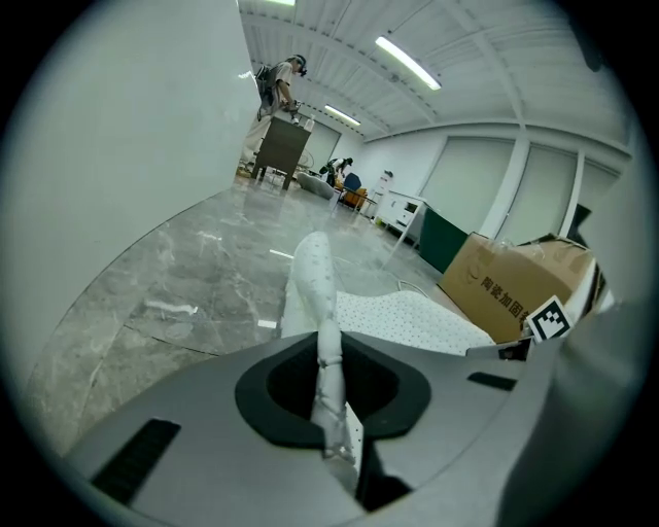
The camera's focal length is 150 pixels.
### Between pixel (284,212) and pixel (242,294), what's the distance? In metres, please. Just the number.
0.680

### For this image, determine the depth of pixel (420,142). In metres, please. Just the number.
2.915

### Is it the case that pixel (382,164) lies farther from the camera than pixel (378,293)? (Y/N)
Y

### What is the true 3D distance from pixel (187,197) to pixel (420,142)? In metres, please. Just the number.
4.551

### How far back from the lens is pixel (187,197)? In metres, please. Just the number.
0.379

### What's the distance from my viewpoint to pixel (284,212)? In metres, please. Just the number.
0.838

